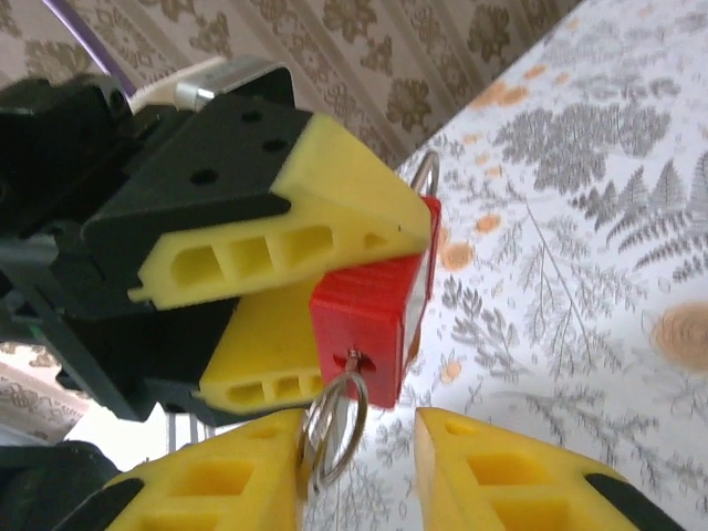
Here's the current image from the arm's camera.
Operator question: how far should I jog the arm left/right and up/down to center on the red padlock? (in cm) Right: 0.1 cm, up: 2.6 cm.
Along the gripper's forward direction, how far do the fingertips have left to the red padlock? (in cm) Around 0.8 cm.
